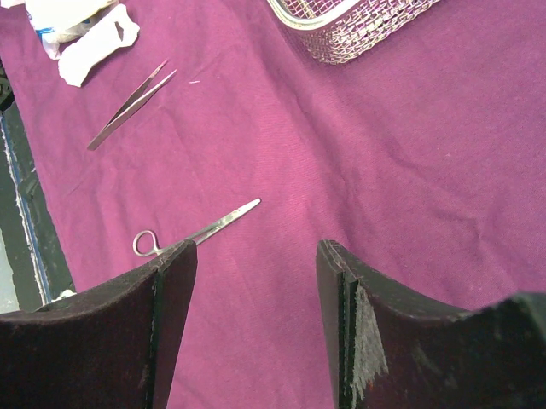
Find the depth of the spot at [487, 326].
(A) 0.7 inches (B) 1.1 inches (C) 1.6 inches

(C)

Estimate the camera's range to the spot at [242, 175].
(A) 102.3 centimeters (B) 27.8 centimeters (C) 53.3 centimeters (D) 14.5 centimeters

(B)

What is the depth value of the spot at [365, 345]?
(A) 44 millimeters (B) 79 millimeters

(B)

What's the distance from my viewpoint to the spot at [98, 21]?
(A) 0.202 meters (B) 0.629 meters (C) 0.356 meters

(C)

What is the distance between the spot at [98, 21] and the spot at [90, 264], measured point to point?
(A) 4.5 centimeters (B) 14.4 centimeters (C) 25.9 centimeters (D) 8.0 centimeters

(C)

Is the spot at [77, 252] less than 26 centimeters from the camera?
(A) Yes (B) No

(B)

